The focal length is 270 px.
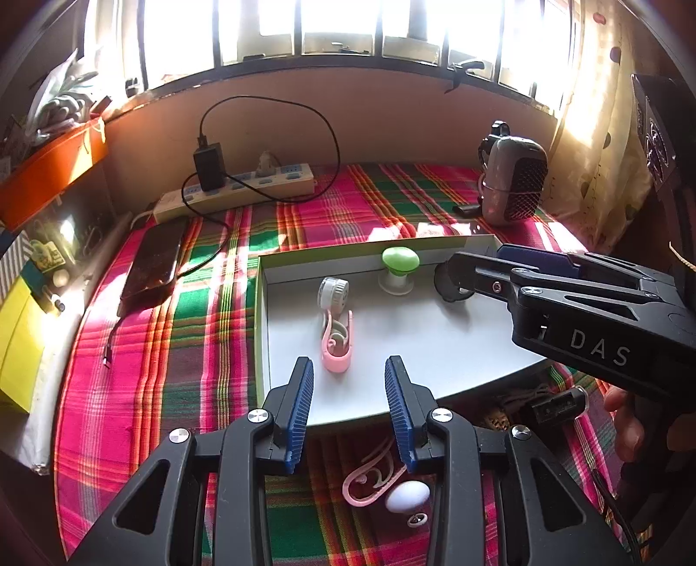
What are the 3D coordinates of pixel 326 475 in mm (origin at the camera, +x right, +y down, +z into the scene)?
(-13, 110, 138)

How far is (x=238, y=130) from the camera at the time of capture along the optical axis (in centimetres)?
36.8

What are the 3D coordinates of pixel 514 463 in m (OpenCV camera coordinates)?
(0.046, 0.046, 0.053)

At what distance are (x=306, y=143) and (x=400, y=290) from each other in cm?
34.6

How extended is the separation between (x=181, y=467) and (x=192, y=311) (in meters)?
0.199

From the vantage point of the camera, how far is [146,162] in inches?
13.36

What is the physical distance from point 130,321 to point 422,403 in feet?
0.899

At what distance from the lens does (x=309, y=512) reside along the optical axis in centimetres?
12.0

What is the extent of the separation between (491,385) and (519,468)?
112 mm

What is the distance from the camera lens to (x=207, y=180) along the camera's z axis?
0.329 meters

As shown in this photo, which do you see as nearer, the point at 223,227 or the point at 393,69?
the point at 223,227

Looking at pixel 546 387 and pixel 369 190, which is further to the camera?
pixel 369 190

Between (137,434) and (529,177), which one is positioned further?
(529,177)

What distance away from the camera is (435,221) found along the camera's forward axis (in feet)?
1.086

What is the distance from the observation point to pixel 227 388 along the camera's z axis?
17.3cm

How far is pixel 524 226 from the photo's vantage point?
34.8cm

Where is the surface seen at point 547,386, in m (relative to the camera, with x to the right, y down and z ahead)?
(0.163, 0.074, 0.166)

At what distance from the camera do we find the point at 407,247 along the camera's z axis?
243mm

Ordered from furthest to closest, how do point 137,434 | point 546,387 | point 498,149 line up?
point 498,149, point 546,387, point 137,434

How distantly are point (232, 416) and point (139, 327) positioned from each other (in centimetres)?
14.0

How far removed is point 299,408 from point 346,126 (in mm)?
475

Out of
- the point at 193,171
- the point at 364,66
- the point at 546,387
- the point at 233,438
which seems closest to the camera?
the point at 233,438

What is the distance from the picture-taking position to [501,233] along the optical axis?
1.060 ft
